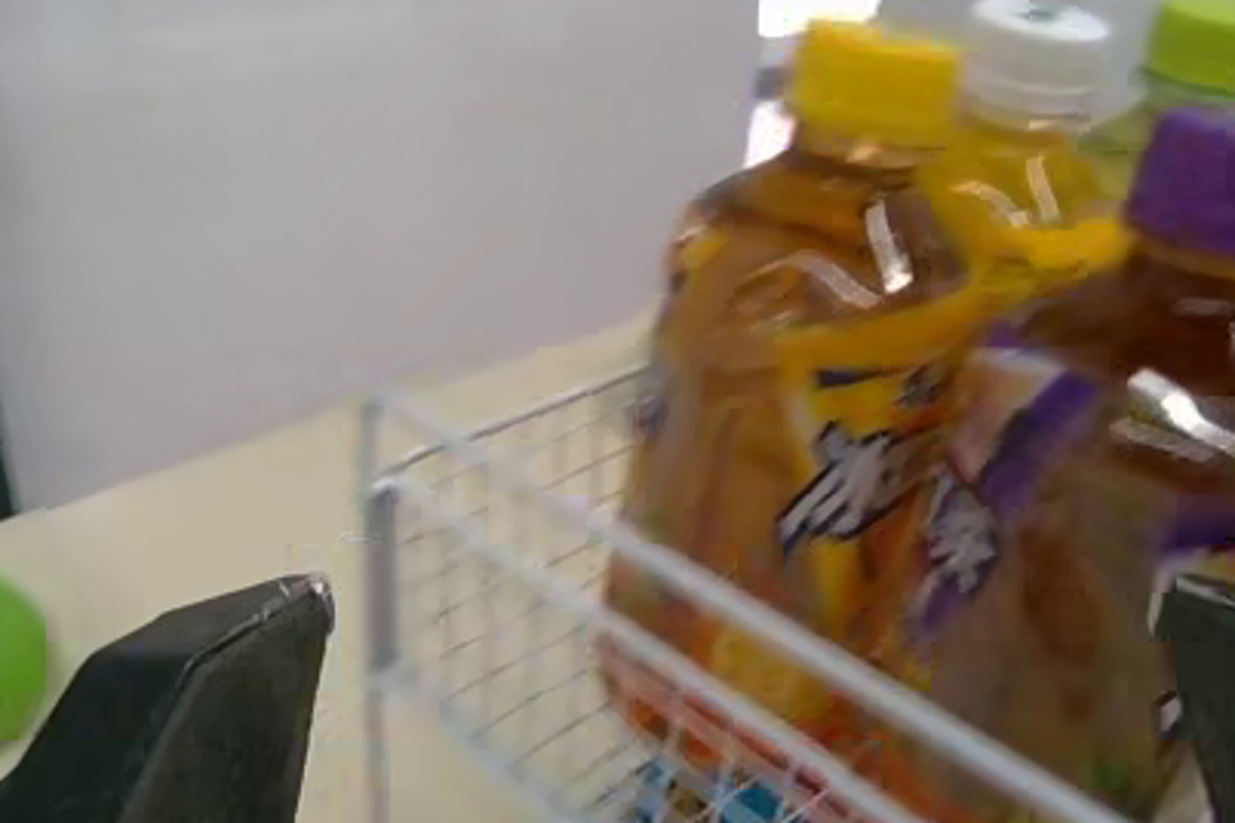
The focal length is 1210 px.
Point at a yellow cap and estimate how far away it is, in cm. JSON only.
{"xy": [864, 81], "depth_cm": 21.5}
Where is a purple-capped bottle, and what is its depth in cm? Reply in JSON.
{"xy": [1159, 425], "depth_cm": 18.5}
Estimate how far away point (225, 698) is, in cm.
7.8
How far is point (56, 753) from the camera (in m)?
0.068
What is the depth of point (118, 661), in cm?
7.7
